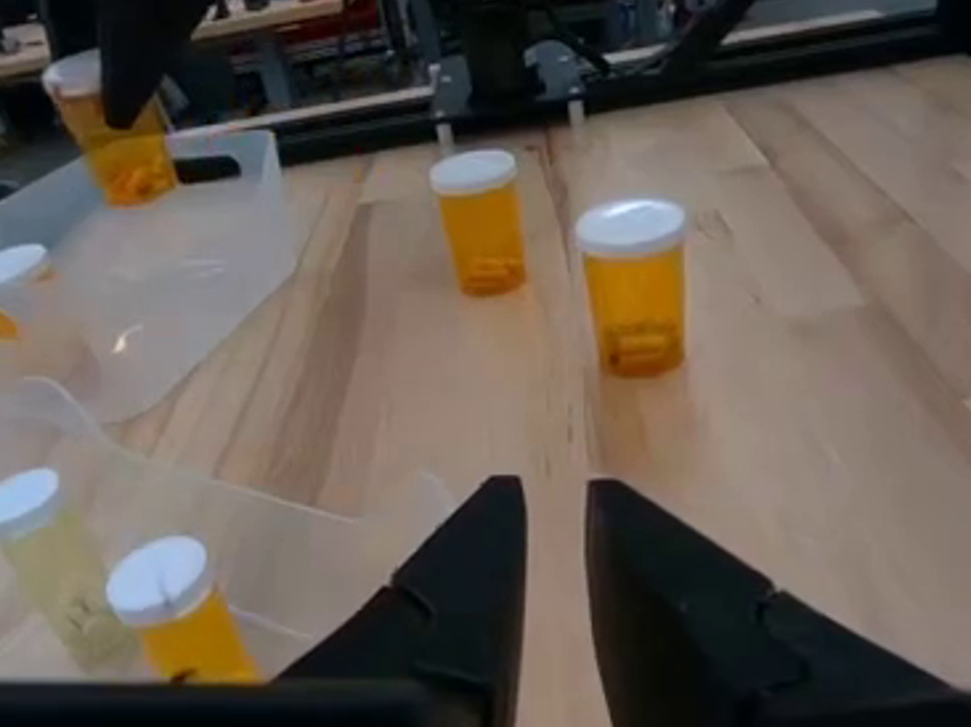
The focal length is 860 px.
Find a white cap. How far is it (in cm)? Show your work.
Location: (632, 226)
Edges: (577, 228), (683, 228)
Size in the image = 683 − 577 = 106 px
Real size ≈ 4.3 cm
Distance from the camera = focal length × real size / size in the image = 860 × 4.3 / 106 = 34.9 cm
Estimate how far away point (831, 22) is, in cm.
73.9
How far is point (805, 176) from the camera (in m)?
0.530
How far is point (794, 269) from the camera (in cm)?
43.5
